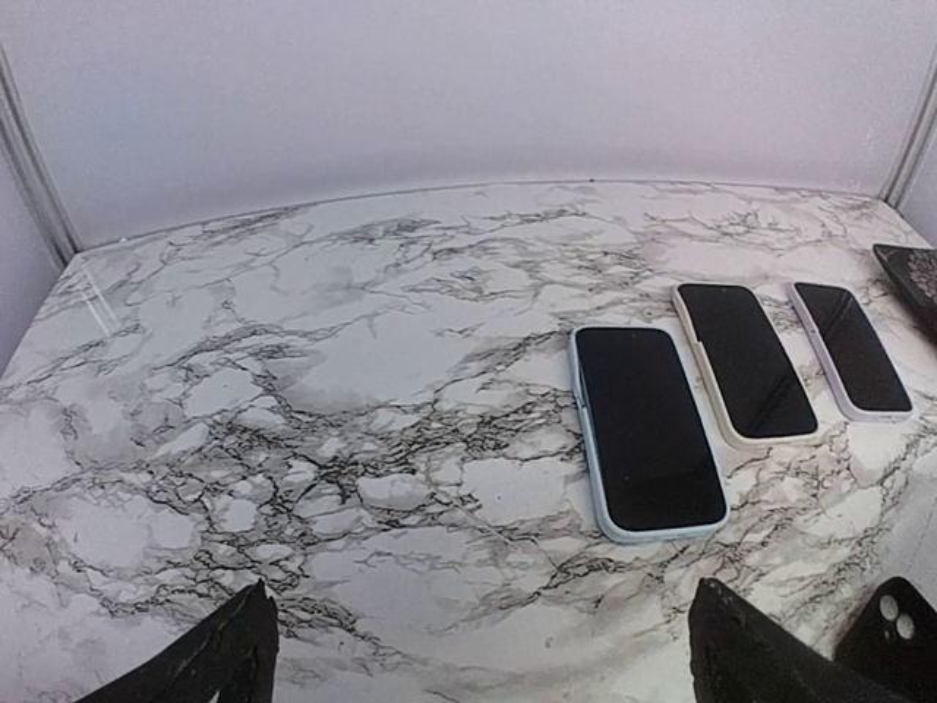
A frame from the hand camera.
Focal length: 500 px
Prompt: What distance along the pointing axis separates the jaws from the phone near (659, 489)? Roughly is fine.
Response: 5 in

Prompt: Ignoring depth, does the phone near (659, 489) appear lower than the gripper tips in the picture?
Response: no

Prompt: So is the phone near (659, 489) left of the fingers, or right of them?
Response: right

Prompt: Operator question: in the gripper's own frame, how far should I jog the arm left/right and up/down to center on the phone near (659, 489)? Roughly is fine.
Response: 4 in right and 3 in down

